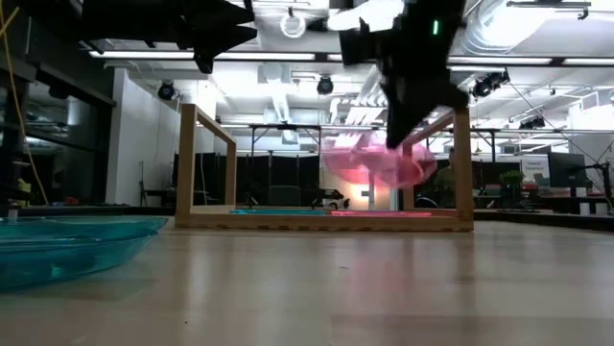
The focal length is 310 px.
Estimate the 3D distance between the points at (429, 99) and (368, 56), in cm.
7.4
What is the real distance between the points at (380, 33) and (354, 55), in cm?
3.5
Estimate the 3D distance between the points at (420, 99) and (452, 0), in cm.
10.2
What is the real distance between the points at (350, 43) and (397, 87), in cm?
6.7
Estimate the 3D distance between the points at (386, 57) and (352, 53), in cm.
3.9
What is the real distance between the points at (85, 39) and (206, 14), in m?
0.156
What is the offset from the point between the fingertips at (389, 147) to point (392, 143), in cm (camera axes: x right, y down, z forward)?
0.1, -0.4, -0.9
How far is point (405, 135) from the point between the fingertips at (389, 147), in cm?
2.7
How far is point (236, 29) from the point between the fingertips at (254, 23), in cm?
3.2
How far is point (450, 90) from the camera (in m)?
0.252
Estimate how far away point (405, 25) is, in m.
0.294
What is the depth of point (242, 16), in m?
0.393
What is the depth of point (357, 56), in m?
0.292
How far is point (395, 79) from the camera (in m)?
0.278
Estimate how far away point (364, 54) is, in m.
0.291
